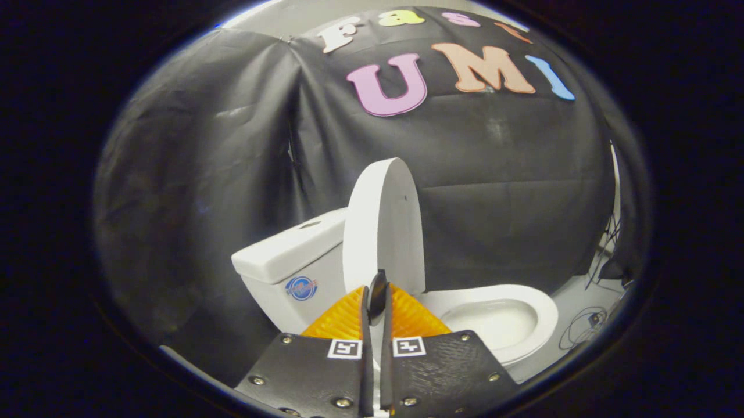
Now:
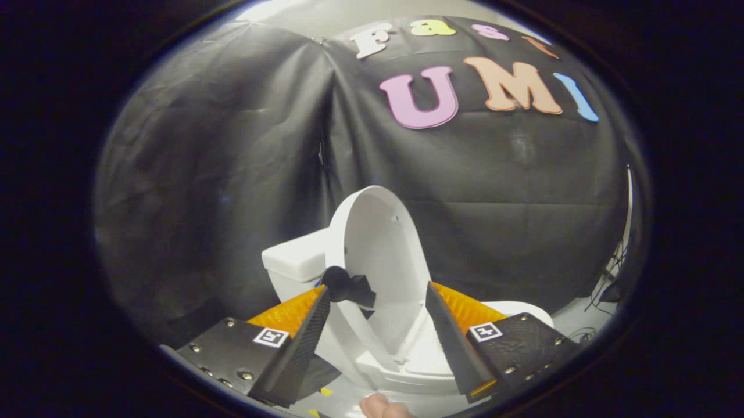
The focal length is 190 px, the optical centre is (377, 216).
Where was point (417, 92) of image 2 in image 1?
[384, 80]
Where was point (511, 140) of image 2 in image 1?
[484, 120]
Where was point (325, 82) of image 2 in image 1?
[291, 78]
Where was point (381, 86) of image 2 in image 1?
[348, 77]
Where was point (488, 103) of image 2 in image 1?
[458, 85]
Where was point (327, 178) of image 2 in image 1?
[298, 174]
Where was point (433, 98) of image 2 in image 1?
[401, 85]
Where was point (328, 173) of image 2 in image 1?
[299, 169]
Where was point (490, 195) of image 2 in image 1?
[469, 177]
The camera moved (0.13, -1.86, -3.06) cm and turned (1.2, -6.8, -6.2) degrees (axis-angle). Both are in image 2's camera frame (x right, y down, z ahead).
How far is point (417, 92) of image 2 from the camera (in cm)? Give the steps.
Match in image 1: (384, 80)
Lens distortion: too large to triangulate
Depth by eye ≈ 61.2 cm
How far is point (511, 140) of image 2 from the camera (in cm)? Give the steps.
Match in image 1: (484, 120)
Lens distortion: too large to triangulate
Depth by eye ≈ 49.7 cm
